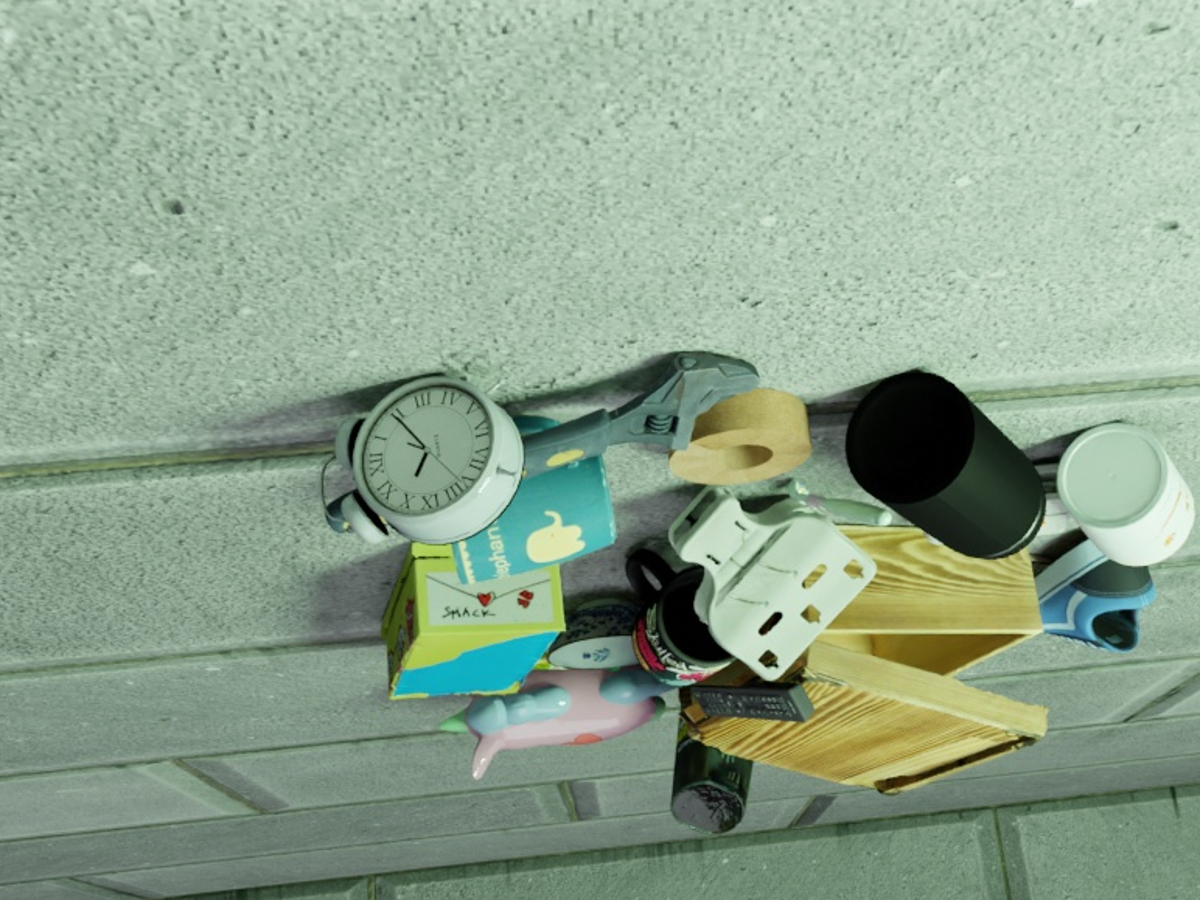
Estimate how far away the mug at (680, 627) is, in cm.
116.3
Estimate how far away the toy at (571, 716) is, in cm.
143.8
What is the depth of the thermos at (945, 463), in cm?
96.9
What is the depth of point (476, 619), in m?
1.145
